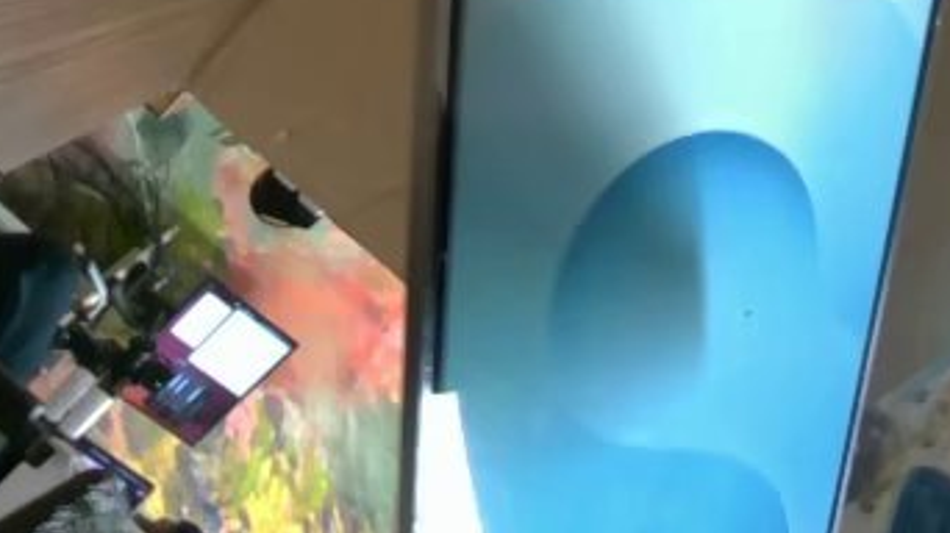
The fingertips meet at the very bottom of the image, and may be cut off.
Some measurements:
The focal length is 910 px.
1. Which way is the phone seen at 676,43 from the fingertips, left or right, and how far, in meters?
right: 0.019 m
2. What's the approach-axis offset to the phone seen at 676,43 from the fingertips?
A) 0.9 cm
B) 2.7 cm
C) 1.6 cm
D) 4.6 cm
B
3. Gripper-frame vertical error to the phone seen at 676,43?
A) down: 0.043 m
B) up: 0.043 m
B
